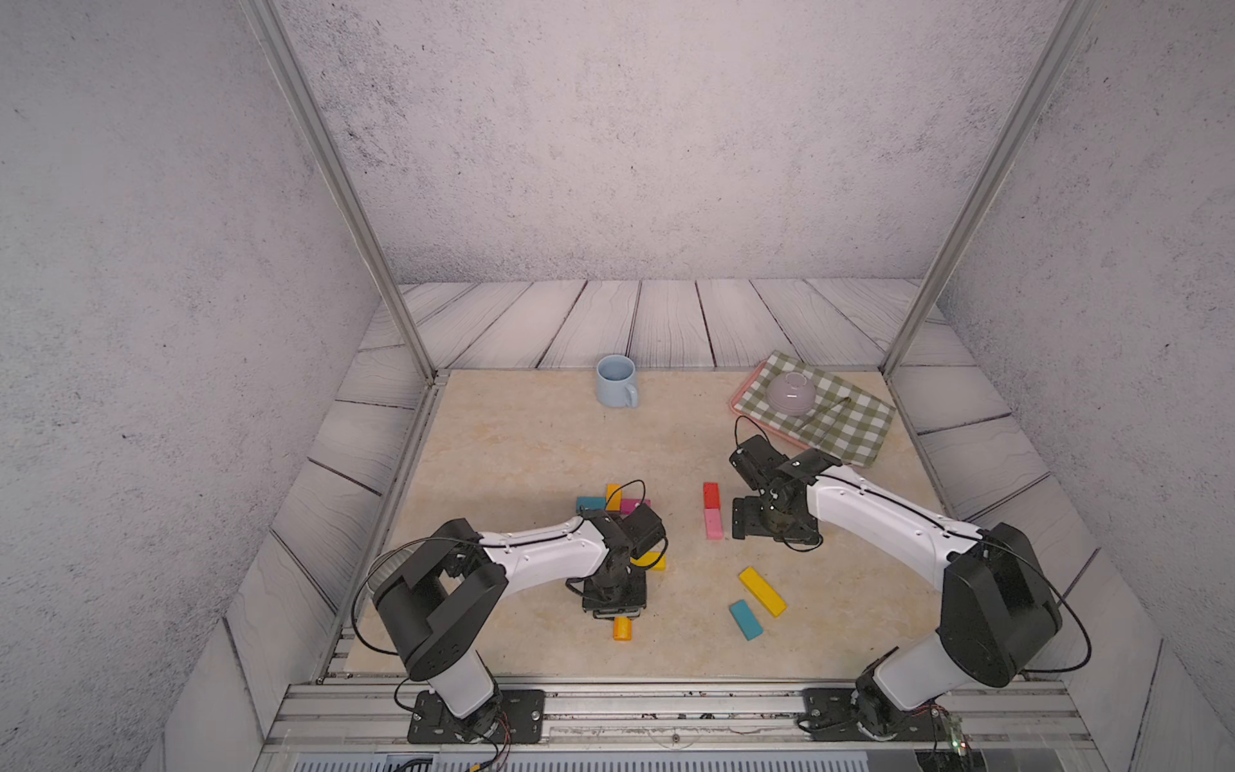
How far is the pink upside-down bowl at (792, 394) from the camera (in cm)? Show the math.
Actual size ~ 11.3 cm
Edge pixels: (767, 394), (817, 394)
Size in the image = 817 - 767 = 50 px
Focal length ~ 490 px
Depth = focal length * actual size / size in the image = 490 * 11.3 / 50 = 110.7 cm
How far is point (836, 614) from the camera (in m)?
0.85
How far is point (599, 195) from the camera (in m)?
0.94
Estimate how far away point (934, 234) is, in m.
1.00
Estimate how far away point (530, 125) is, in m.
0.84
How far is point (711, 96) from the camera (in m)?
0.81
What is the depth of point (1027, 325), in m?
0.84
